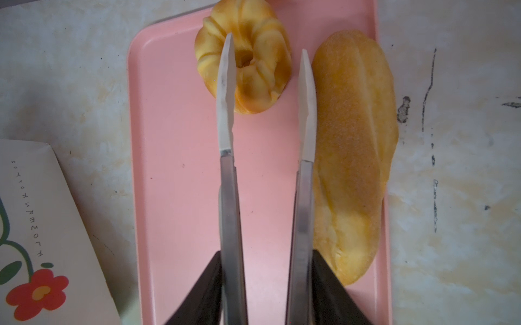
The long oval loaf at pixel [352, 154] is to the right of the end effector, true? yes
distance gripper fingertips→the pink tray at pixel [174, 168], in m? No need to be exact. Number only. 0.17
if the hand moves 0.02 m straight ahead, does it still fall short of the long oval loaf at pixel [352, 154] yes
